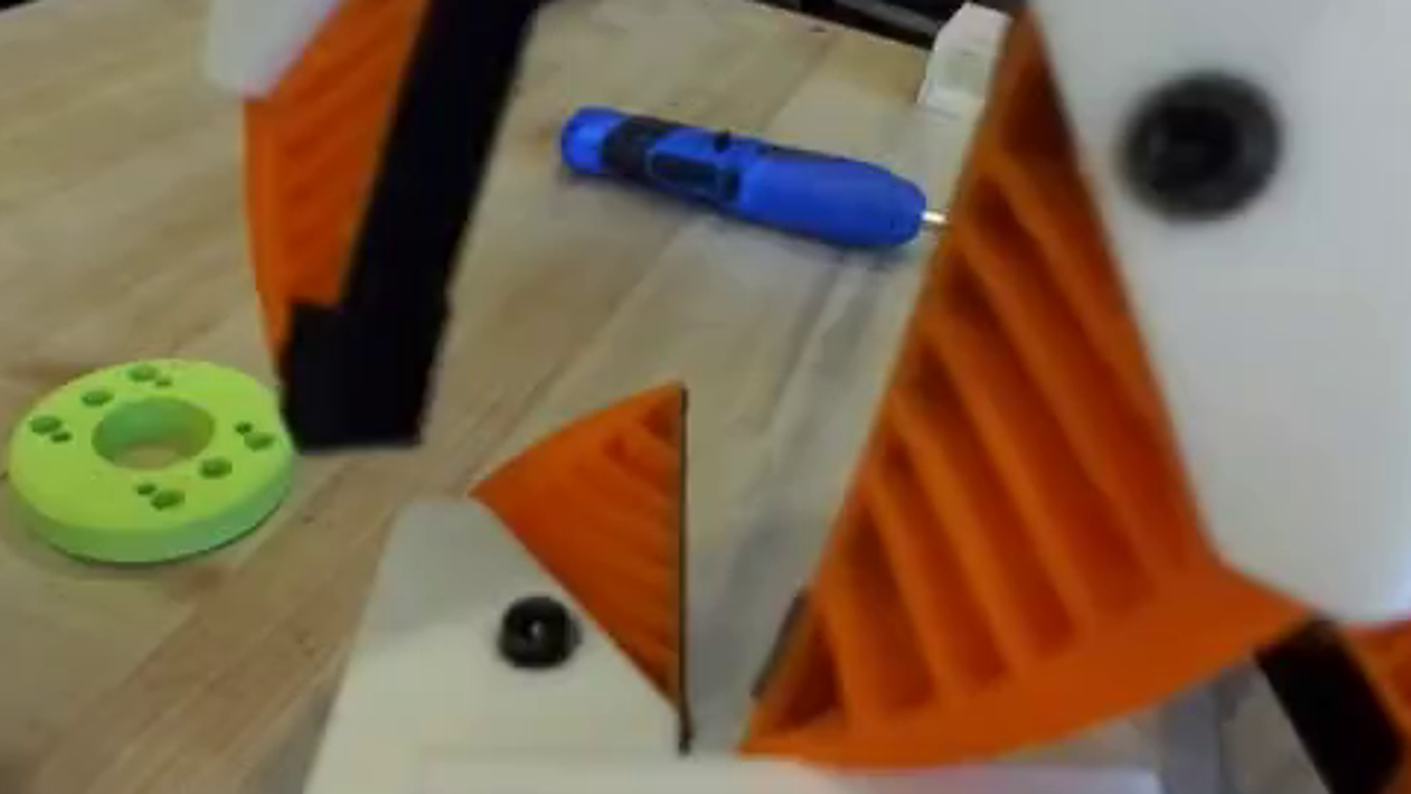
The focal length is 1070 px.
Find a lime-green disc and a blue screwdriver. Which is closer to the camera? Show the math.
Lime-green disc: pixel (151, 457), depth ≈ 38.7 cm
Blue screwdriver: pixel (739, 169), depth ≈ 59.4 cm
Compare the depths: 38.7 < 59.4
Answer: lime-green disc
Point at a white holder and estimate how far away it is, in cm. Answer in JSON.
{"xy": [962, 66], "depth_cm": 80.6}
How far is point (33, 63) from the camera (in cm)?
63.4
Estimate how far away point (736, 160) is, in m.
0.596
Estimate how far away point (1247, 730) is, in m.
0.371
